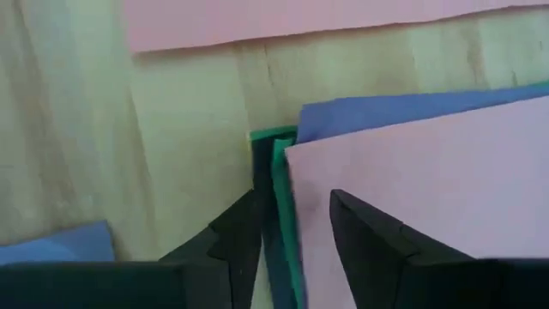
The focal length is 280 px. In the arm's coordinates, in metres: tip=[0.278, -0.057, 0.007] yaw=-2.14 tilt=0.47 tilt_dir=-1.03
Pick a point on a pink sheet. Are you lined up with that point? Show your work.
Pink sheet: pixel (450, 171)
Going straight down, the gripper lands at: (292, 200)
Gap right in the picture ≈ 0.084 m
Gap up in the picture ≈ 0.013 m
Picture right, in the arm's axes = (cos(yaw), sin(yaw)) = (cos(-2.14), sin(-2.14)) = (-0.539, -0.842)
Picture up, in the arm's axes = (-sin(yaw), cos(yaw)) = (0.842, -0.539)
Move = gap right * picture right + gap up * picture up = 0.084 * (-0.539, -0.842) + 0.013 * (0.842, -0.539) = (-0.034, -0.078) m
Goal = tip + move = (0.278, -0.057) + (-0.034, -0.078) = (0.244, -0.135) m
Distance to move = sqrt((-0.034)^2 + (-0.078)^2) = 0.085 m
Lined up (within 0.02 m)? 0.085 >= 0.02, so no
